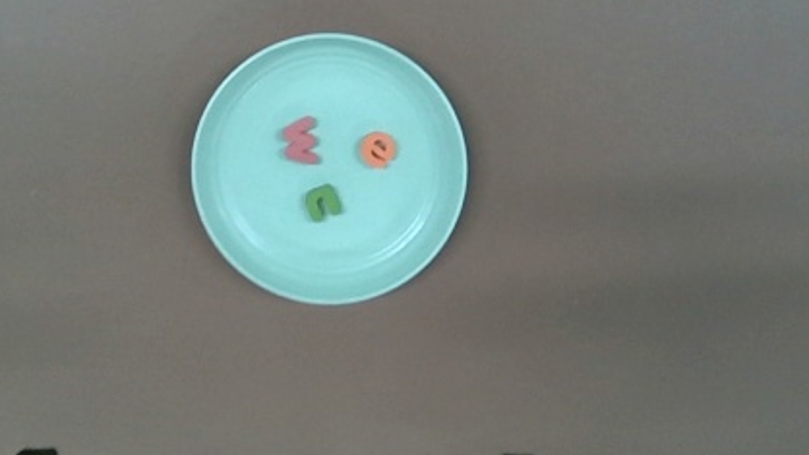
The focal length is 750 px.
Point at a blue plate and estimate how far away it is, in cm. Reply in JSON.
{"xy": [359, 88], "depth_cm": 54.6}
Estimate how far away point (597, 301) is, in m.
0.585
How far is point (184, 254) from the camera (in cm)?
58.5
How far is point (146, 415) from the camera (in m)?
0.619
